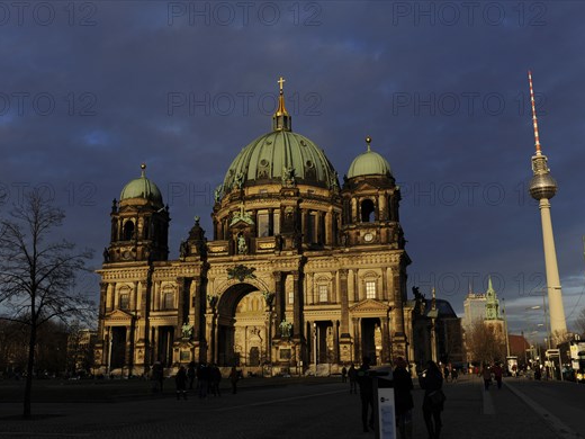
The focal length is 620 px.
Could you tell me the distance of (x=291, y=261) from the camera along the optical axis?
2872 inches

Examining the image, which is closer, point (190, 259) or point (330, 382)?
point (330, 382)

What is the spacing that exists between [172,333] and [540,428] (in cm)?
6610

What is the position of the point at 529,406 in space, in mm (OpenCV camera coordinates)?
(9952, 7879, 26257)

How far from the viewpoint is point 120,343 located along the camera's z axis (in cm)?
7863

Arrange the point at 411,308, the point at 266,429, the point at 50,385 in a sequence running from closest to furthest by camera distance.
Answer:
the point at 266,429 < the point at 50,385 < the point at 411,308

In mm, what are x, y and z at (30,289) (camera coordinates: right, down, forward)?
(-9965, 2683, 23348)

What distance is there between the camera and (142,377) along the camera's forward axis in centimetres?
7042

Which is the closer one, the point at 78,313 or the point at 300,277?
the point at 78,313

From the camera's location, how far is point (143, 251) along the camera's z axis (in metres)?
79.3

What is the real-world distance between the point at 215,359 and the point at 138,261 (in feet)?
52.8

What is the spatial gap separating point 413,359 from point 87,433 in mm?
54712

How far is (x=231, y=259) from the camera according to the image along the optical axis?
75.8 meters

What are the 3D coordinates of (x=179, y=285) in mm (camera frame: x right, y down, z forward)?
(-13910, 8108, 75816)

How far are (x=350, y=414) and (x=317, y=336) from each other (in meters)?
51.2

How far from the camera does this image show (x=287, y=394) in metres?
36.6

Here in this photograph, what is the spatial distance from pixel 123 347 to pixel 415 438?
6766 centimetres

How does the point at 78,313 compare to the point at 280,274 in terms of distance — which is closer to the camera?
the point at 78,313

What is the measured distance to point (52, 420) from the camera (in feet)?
69.8

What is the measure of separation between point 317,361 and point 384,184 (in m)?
22.1

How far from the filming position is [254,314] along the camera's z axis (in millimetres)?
78032

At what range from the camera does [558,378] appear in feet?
244

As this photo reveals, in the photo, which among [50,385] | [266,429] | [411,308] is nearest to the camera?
[266,429]
